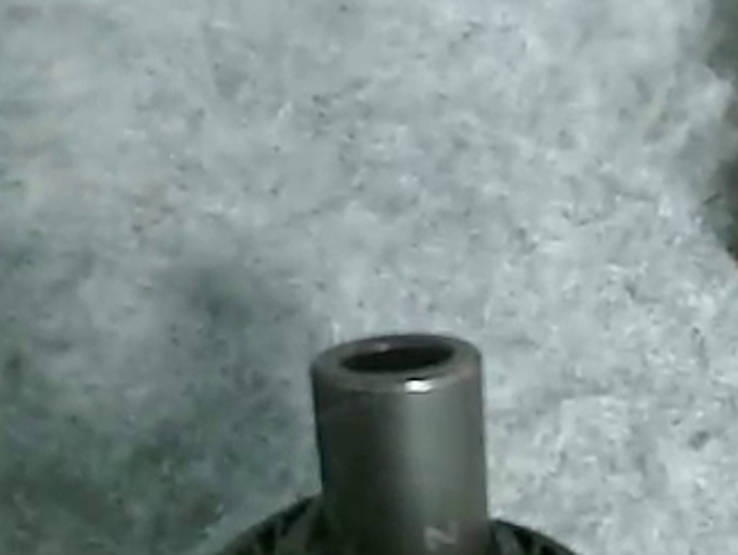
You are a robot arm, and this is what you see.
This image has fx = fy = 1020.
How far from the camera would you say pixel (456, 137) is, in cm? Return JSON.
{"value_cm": 18.5}
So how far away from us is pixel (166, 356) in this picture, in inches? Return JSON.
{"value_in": 6.4}
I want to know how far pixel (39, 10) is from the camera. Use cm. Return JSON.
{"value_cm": 18.3}
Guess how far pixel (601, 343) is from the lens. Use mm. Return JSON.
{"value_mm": 173}
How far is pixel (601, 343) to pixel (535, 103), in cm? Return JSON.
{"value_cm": 4.8}
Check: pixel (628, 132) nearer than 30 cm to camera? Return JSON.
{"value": true}
